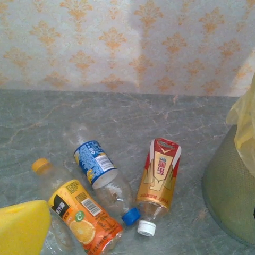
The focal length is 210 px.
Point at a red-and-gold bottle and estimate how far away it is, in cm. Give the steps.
Location: (159, 178)
Edges: (145, 236), (166, 140)
Size in the image = √((166 - 145)² + (236 - 140)²) = 98 px
Physical size ≈ 18.5 cm
Distance from the camera = focal length · physical size / size in the image = 210 · 18.5 / 98 = 39.6 cm
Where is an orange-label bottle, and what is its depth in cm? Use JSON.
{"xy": [82, 218], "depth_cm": 32.9}
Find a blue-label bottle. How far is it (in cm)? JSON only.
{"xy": [95, 162], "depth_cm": 38.9}
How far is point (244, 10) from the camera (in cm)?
44.6
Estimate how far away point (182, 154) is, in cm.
49.9
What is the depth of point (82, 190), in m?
0.363
